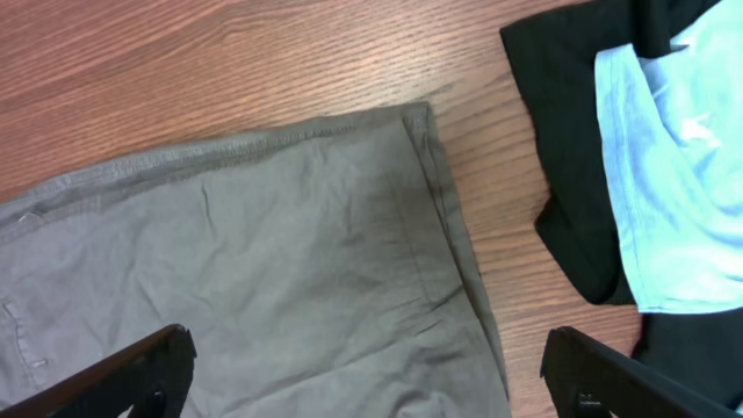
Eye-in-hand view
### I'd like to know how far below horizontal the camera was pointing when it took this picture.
75 degrees

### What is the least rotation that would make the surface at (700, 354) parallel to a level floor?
2 degrees

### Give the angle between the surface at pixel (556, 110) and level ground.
6 degrees

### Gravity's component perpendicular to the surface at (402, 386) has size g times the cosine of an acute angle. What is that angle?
8 degrees

